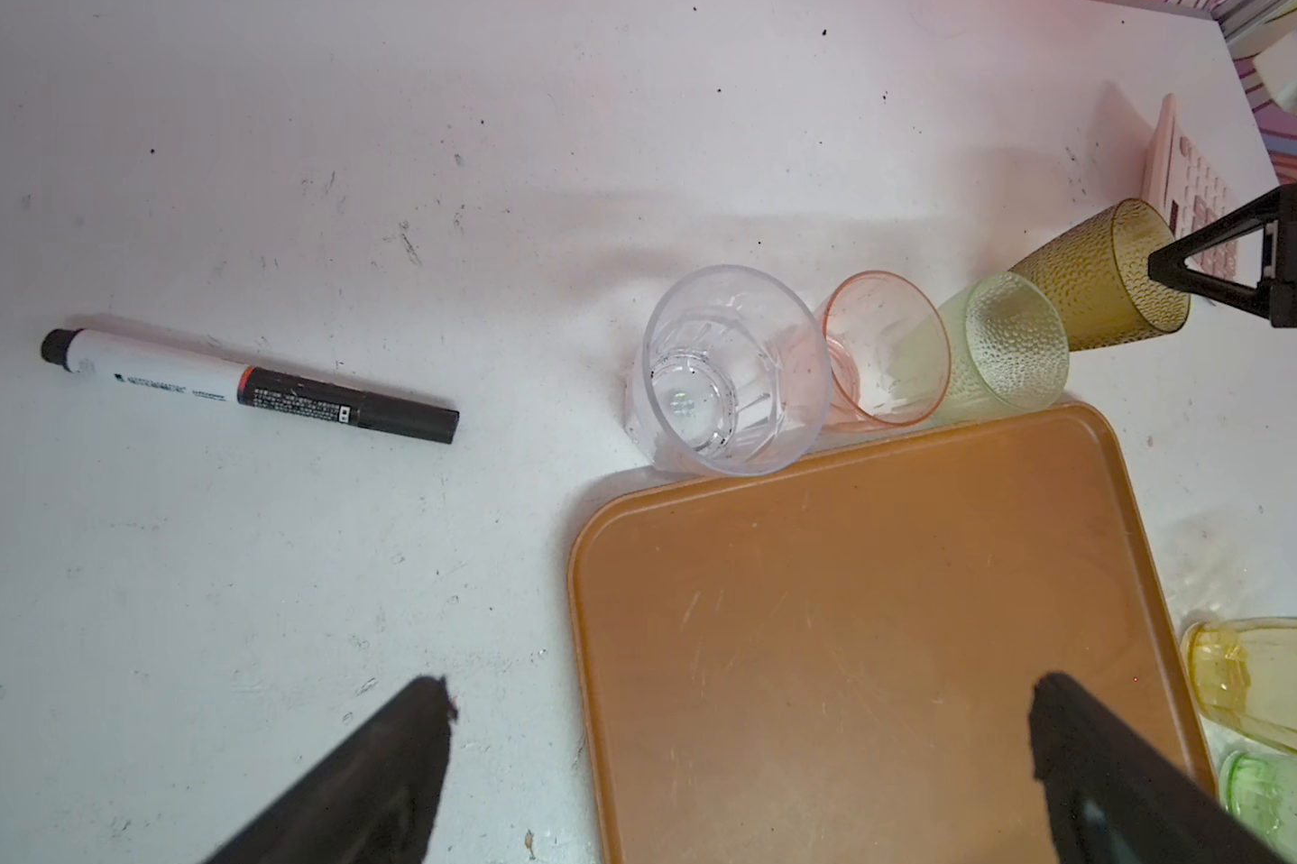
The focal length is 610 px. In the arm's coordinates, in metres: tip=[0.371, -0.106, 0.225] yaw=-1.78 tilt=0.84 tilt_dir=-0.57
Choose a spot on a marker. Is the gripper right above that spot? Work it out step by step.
Marker: pixel (136, 363)
Going straight down, the gripper lands at: (565, 627)
Error right in the picture ≈ -0.172 m
Error up in the picture ≈ 0.095 m
Picture right, in the arm's axes = (cos(yaw), sin(yaw)) = (cos(-1.78), sin(-1.78)) = (-0.208, -0.978)
Picture up, in the arm's axes = (-sin(yaw), cos(yaw)) = (0.978, -0.208)
Move = error right · picture right + error up · picture up = -0.172 · (-0.208, -0.978) + 0.095 · (0.978, -0.208) = (0.129, 0.148) m
Target = tip + move = (0.371, -0.106) + (0.129, 0.148) = (0.500, 0.042) m
Distance to move = √(0.129² + 0.148²) = 0.196 m
Lined up (within 0.02 m)? 0.196 ≥ 0.02, so no
